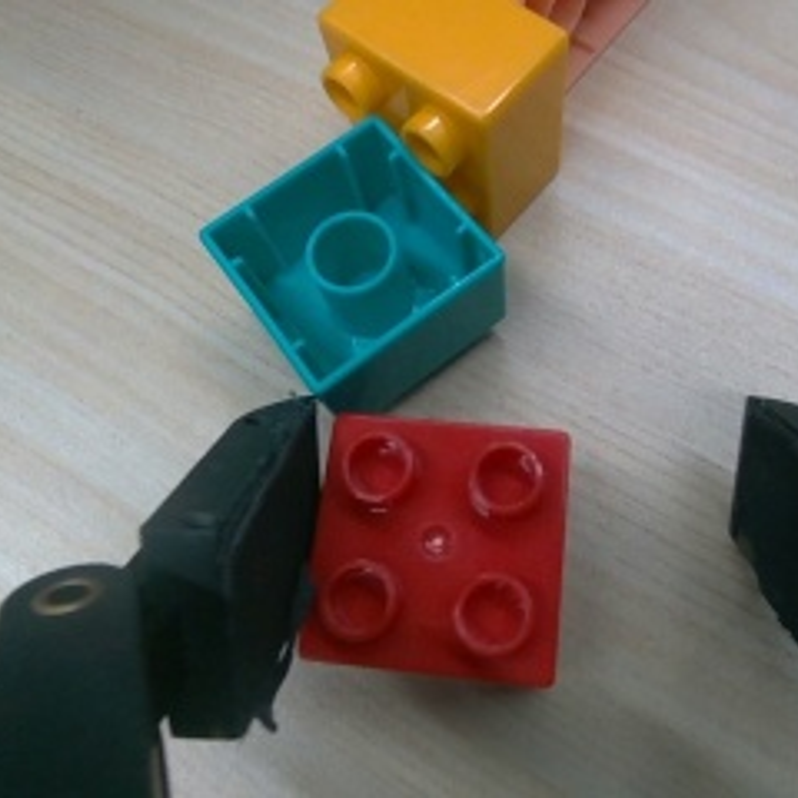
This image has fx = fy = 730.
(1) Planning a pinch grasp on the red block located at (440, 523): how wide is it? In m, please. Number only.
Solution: 0.028
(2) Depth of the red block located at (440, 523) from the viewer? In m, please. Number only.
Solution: 0.083
